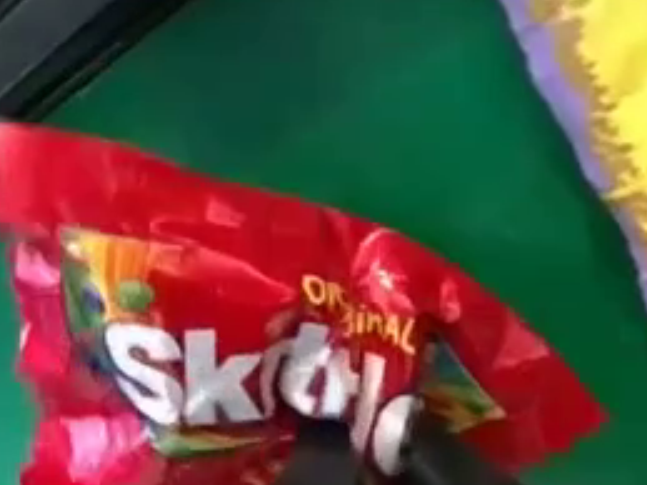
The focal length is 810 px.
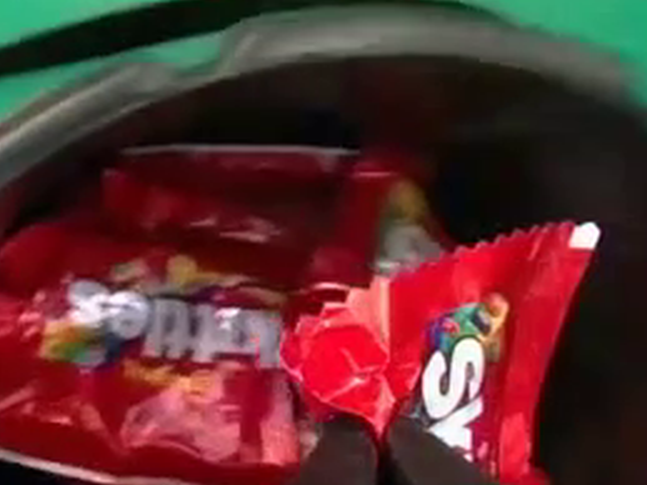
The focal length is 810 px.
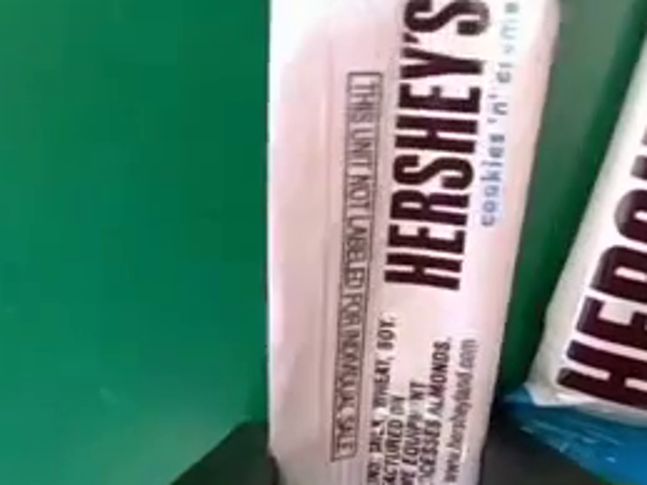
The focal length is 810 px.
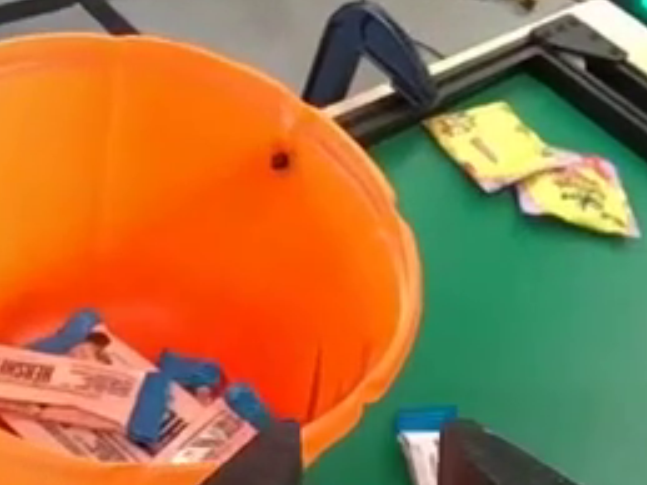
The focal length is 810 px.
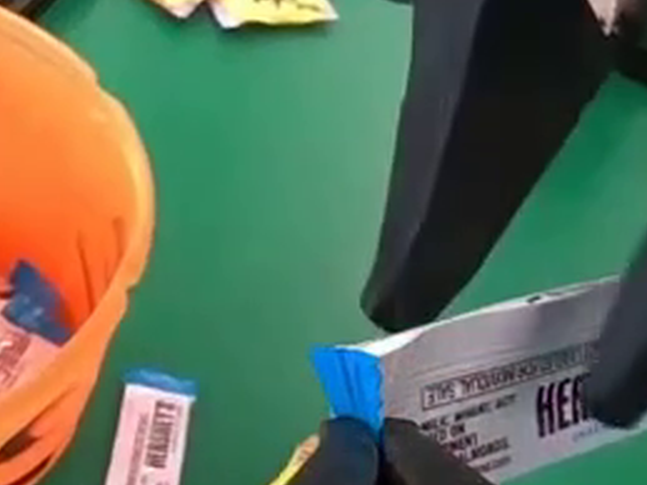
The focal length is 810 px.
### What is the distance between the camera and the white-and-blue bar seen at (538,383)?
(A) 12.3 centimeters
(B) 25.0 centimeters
(A) 12.3 centimeters

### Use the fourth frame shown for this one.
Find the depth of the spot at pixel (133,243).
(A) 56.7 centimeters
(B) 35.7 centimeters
(B) 35.7 centimeters

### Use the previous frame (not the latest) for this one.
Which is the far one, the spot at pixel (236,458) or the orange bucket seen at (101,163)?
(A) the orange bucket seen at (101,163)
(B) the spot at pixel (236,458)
(A) the orange bucket seen at (101,163)

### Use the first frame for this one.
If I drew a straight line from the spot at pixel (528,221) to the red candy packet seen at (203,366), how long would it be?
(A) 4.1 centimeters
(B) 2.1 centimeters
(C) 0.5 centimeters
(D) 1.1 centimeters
(A) 4.1 centimeters

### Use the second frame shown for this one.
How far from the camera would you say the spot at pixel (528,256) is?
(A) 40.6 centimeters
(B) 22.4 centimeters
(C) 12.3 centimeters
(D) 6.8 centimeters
(C) 12.3 centimeters

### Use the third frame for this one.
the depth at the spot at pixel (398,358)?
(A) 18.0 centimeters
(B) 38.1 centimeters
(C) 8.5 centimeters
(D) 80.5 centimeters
(C) 8.5 centimeters

